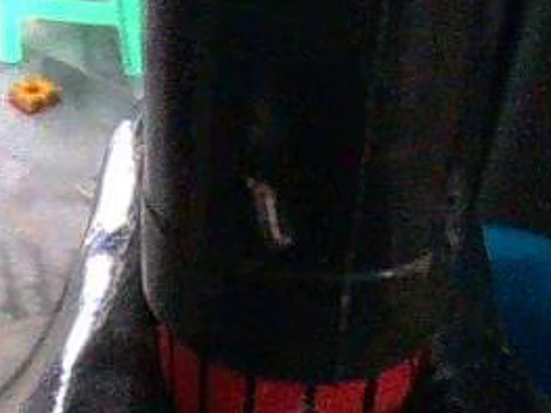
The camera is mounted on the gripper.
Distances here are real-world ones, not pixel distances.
The distance of pixel <273, 286> from pixel <72, 363> is about 0.8 inches.
In camera coordinates, pixel <273, 286> has a depth of 2.3 inches.
Pixel <401, 342> has a depth from the camera of 2.5 inches.
The estimated distance from pixel <348, 390> to pixel <193, 355> is 0.5 inches.
A straight line from pixel <254, 367> to pixel <149, 336> would be 0.5 inches long.
Seen from the camera, pixel <149, 336> lies at a depth of 2.8 inches.
